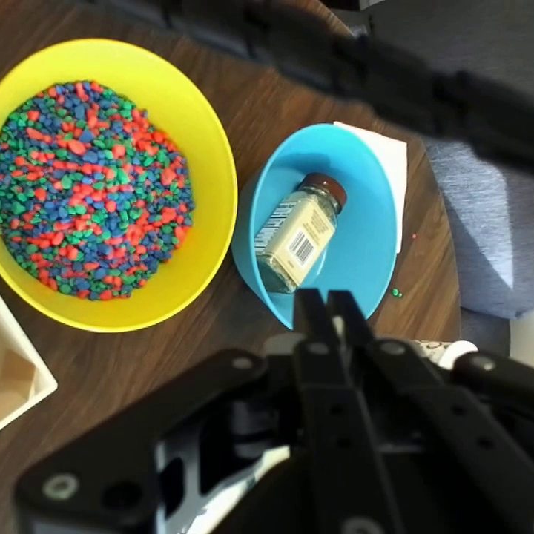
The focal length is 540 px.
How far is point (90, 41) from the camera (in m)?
0.316
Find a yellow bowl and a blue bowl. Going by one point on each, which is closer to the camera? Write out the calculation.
Yellow bowl: at (213, 178), depth: about 38.8 cm
Blue bowl: at (367, 245), depth: about 50.4 cm
Depths: 38.8 < 50.4
Closer to the camera: yellow bowl
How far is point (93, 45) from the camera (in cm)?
31.8
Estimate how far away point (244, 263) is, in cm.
42.0
